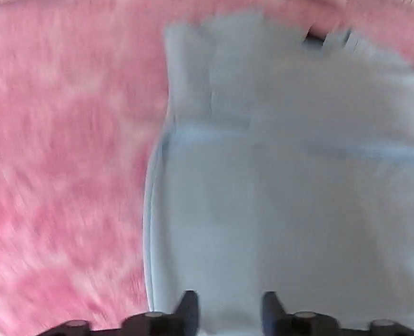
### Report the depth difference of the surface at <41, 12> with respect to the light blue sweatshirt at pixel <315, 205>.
The surface at <41, 12> is farther from the camera than the light blue sweatshirt at pixel <315, 205> by 194mm.

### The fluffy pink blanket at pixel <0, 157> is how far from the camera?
The camera sees the fluffy pink blanket at pixel <0, 157> at a depth of 394mm.

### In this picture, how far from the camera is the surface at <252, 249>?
The estimated depth of the surface at <252, 249> from the camera is 346mm.

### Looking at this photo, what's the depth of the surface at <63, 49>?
The distance from the camera to the surface at <63, 49> comes out to 516mm.

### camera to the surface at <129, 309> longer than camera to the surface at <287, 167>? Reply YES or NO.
NO

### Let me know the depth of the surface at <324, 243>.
From the lens, the surface at <324, 243> is about 354mm away.

